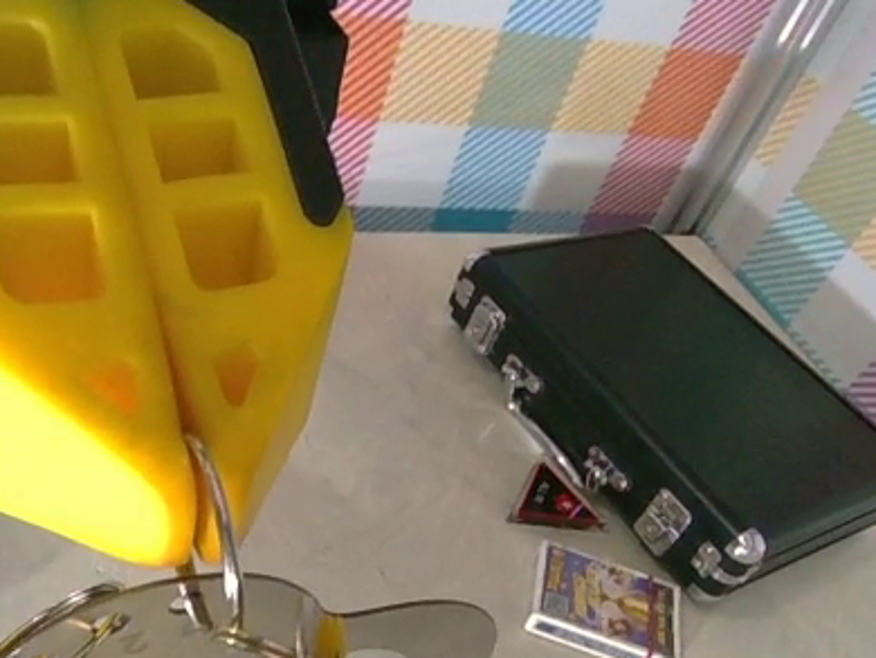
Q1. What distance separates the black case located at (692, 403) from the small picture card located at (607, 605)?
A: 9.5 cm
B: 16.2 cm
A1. B: 16.2 cm

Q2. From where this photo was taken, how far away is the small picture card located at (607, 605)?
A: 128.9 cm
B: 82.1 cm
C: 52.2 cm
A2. C: 52.2 cm

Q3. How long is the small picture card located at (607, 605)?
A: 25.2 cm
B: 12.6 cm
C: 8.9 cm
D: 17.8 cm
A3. C: 8.9 cm

